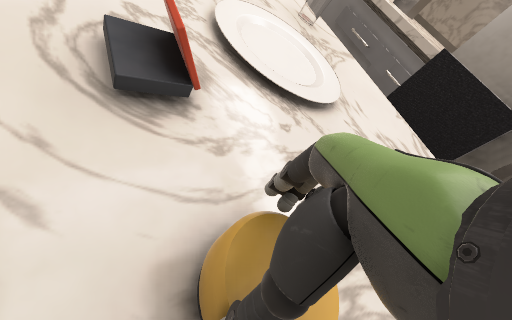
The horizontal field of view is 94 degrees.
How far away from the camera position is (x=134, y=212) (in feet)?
0.65

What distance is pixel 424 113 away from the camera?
1.26m

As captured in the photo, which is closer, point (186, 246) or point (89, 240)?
point (89, 240)

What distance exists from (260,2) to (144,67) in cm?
56.0

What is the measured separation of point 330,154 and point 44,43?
12.06 inches

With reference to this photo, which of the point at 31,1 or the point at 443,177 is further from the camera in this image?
the point at 31,1

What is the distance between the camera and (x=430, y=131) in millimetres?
1242

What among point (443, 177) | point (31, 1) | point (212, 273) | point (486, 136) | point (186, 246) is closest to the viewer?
point (443, 177)

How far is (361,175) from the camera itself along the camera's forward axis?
0.262 feet

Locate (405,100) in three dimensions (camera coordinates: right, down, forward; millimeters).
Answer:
(829, -330, 1326)

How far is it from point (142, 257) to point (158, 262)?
12 mm

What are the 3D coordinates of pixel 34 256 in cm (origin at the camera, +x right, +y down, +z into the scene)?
(-14.1, 6.1, 15.2)

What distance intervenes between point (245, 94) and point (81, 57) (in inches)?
8.21

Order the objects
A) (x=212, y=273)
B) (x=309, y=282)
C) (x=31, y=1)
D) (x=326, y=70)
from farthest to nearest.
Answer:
(x=326, y=70) > (x=31, y=1) > (x=212, y=273) > (x=309, y=282)

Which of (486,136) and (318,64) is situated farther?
(486,136)

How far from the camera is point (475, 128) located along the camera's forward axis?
1104 millimetres

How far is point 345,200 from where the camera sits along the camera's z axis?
0.275 ft

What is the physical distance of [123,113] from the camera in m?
0.24

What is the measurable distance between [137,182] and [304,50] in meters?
0.54

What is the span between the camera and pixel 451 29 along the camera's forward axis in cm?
237.6

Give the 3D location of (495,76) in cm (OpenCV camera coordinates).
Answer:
(142.4, -49.6, 142.1)

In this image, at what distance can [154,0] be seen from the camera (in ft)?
1.30

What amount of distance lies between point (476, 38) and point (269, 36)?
1.69m
